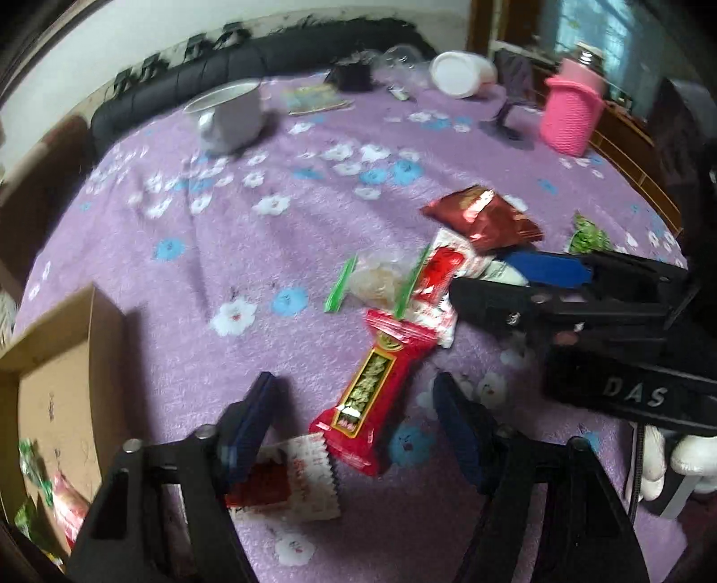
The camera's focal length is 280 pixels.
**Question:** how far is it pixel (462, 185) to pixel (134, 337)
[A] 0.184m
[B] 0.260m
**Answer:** [B] 0.260m

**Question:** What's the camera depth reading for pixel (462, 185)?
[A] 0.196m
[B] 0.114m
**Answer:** [A] 0.196m

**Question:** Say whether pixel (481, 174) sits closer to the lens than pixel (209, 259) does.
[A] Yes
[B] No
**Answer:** [B] No

